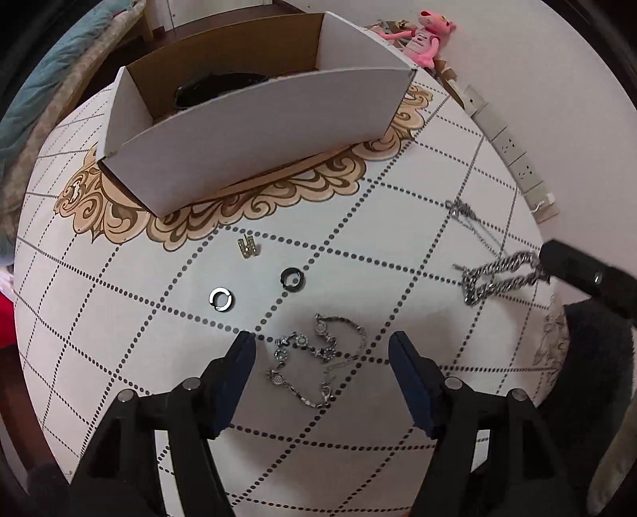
camera range to the spot at pixel [468, 291] ... 14.9 cm
the spot at pixel [486, 96] z-depth ... 43.4 cm
the spot at pixel [274, 162] camera distance ... 14.5 cm
foreground pick, the spot at pixel [431, 138] vs the spot at pixel [275, 238] ... The spot at pixel [275, 238]
